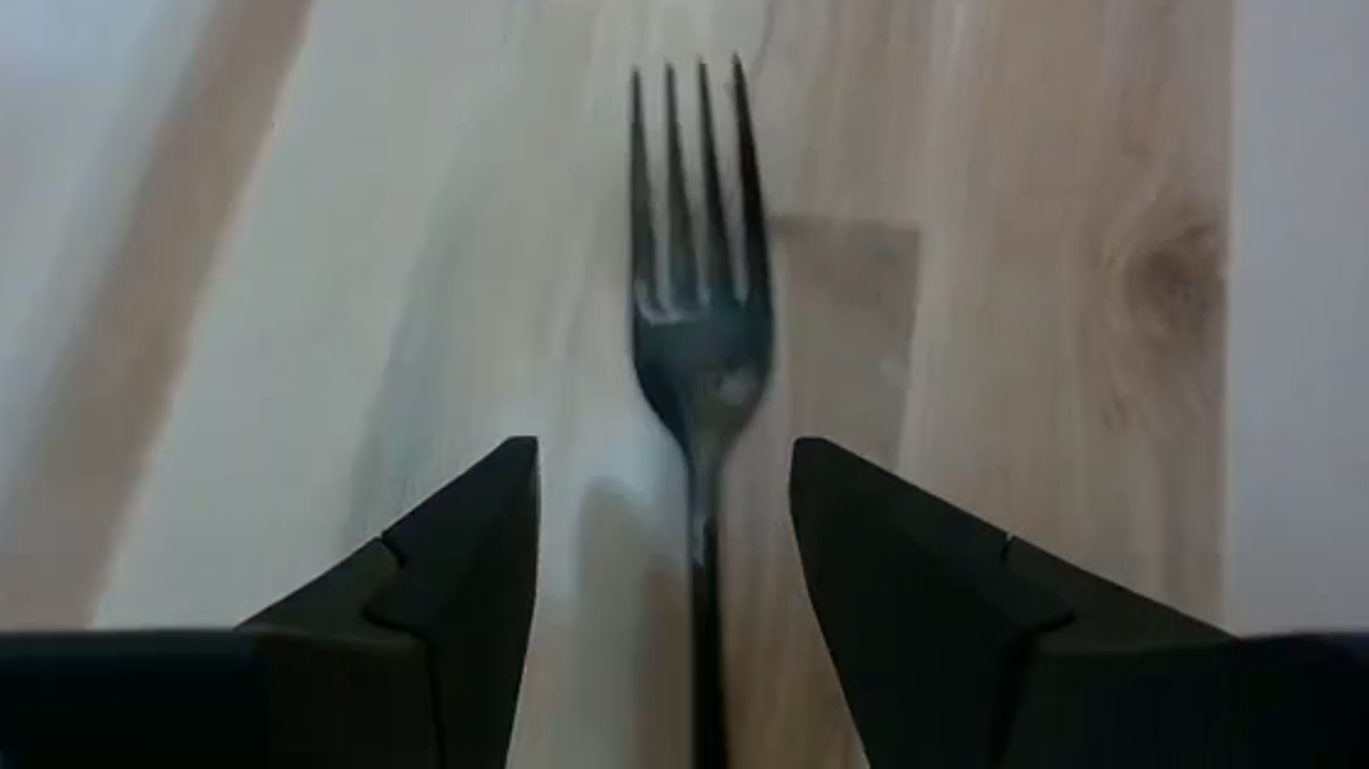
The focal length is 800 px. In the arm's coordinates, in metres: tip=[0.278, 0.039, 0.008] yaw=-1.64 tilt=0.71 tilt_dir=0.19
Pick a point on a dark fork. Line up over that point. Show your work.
Dark fork: pixel (696, 329)
Going straight down, the gripper lands at: (684, 495)
Offset right in the image: about 0.003 m
Offset up in the image: about 0.028 m
Image right, in the arm's axes = (cos(yaw), sin(yaw)) = (cos(-1.64), sin(-1.64)) = (-0.069, -0.998)
Image up, in the arm's axes = (-sin(yaw), cos(yaw)) = (0.998, -0.069)
Move = offset right * image right + offset up * image up = 0.003 * (-0.069, -0.998) + 0.028 * (0.998, -0.069) = (0.028, -0.005) m
Goal = tip + move = (0.278, 0.039) + (0.028, -0.005) = (0.306, 0.034) m
Distance to move = sqrt(0.028^2 + (-0.005)^2) = 0.028 m
Lined up before moving (within 0.02 m)? 0.028 >= 0.02, so no
